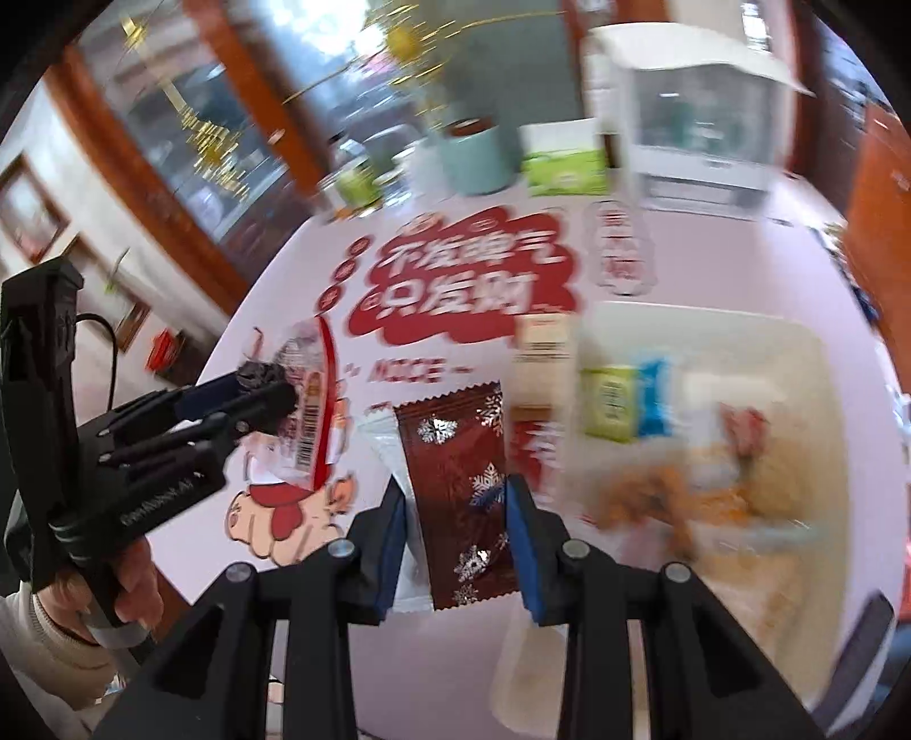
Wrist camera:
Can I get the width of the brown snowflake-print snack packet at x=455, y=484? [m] 0.029
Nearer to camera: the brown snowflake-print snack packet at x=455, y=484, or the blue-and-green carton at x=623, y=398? brown snowflake-print snack packet
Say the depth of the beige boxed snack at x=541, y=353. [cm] 33.8
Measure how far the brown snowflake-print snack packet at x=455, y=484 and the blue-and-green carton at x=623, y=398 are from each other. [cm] 22.5
